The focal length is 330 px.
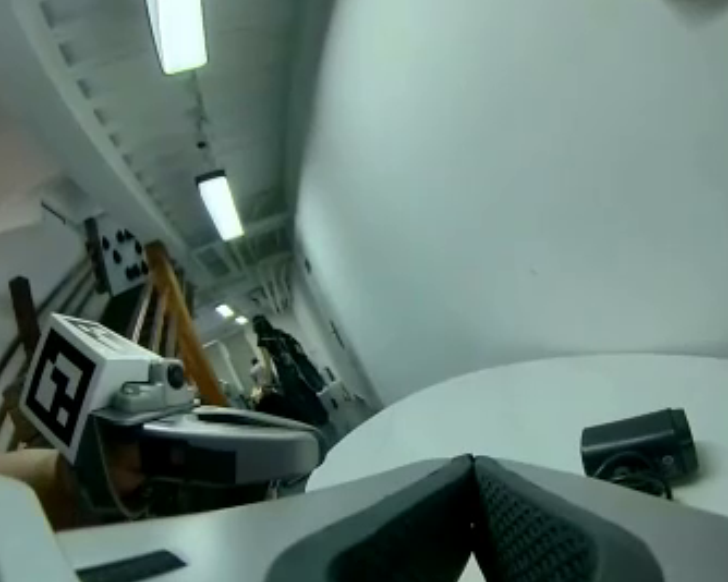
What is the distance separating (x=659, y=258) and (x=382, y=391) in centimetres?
281.7

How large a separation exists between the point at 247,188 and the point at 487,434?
130.86 inches

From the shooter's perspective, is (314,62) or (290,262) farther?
(290,262)

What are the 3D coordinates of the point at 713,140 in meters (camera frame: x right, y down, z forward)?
(0.432, -0.213, 0.247)

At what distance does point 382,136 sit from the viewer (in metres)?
1.148

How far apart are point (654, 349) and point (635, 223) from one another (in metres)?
0.245

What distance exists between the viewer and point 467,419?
0.650m

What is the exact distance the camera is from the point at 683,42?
0.766 feet

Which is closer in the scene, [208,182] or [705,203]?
[705,203]

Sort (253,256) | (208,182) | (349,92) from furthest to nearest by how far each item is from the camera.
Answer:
(253,256), (208,182), (349,92)

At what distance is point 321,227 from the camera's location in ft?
8.554

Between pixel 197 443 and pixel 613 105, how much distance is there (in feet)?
2.061

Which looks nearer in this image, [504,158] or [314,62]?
[504,158]

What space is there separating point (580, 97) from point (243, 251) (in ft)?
14.841

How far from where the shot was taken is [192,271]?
14.274 feet

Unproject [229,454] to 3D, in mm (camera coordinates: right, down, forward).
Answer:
(-80, 89, 182)

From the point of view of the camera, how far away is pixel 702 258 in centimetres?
31.0

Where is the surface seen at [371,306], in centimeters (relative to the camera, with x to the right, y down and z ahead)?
(4.5, 9.5, 212.0)

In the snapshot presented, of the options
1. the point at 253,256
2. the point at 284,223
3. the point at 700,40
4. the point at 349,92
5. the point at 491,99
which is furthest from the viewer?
the point at 253,256

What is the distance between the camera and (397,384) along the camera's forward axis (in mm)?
2323

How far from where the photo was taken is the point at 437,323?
1.301 m

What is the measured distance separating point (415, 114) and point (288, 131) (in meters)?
1.924

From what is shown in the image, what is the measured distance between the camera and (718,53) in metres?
0.198
